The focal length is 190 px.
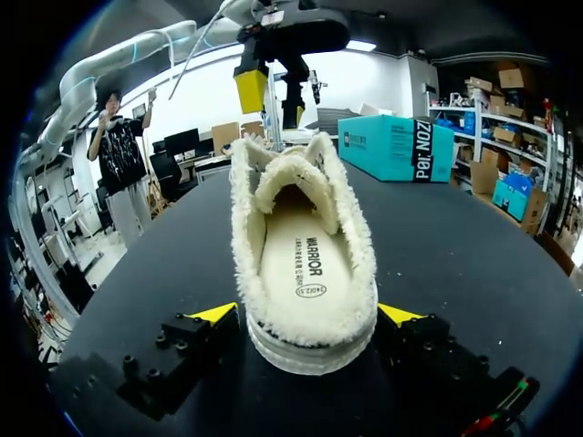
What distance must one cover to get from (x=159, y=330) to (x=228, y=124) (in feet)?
6.004

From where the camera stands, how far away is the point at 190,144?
264.6 centimetres

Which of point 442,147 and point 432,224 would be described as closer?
point 432,224

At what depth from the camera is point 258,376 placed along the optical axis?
0.078 meters

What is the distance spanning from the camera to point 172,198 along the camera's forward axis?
209.3cm

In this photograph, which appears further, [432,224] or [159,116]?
[159,116]

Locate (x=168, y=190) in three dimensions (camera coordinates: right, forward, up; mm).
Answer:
(-1540, 2028, 380)

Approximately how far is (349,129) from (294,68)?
0.360 meters

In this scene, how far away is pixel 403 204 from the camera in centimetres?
26.7

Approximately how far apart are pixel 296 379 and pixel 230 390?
1.45 inches

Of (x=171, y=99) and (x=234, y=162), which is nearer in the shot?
(x=234, y=162)

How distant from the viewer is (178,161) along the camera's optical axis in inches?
101.57

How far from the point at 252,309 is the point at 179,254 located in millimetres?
181

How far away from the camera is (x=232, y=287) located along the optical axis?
0.147 m

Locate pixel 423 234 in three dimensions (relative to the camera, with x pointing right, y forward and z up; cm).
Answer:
(15.6, 18.8, -1.6)

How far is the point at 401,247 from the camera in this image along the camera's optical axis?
6.70 inches

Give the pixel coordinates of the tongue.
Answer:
[289,178]

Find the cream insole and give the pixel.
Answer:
(305, 265)

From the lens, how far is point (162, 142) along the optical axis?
213.1cm
